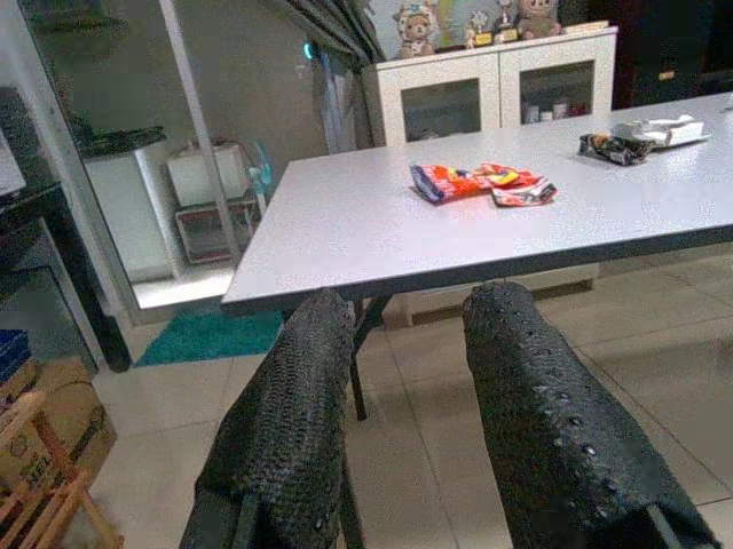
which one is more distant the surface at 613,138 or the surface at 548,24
surface at 548,24
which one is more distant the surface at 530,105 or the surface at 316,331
surface at 530,105
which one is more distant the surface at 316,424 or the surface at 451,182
surface at 451,182
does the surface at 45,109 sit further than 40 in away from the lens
yes
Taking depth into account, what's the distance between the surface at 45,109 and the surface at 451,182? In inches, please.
59
